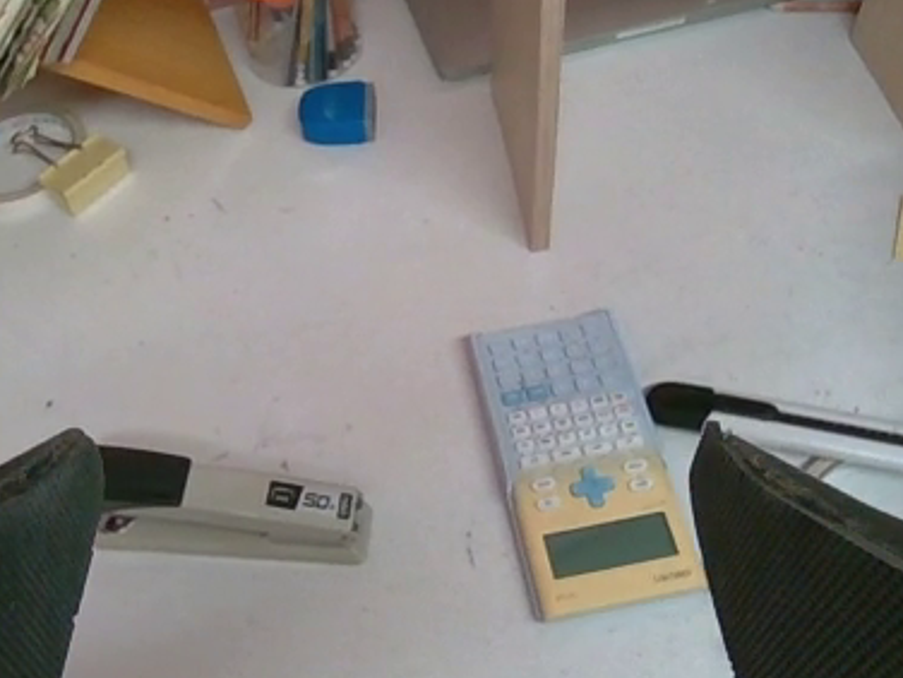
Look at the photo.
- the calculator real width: 7.9 centimetres
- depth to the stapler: 43.9 centimetres
